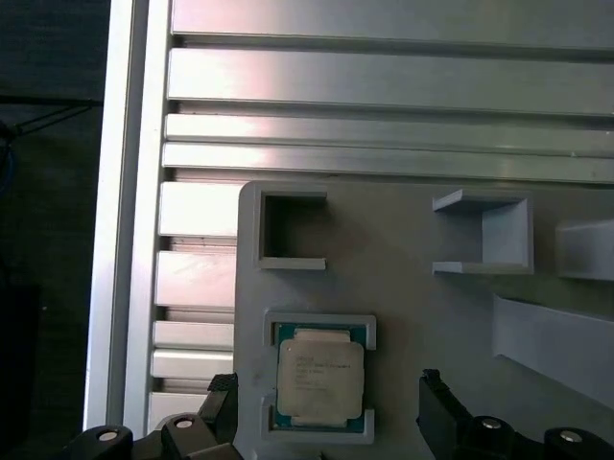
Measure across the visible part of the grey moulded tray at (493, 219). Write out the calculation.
True size ≈ 3.8 cm
Opposite edges: (483, 190), (483, 273)
Size in pixels = 273 - 190 = 83 px
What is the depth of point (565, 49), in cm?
22.2
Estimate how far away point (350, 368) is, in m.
0.192
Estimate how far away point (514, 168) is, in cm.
21.8
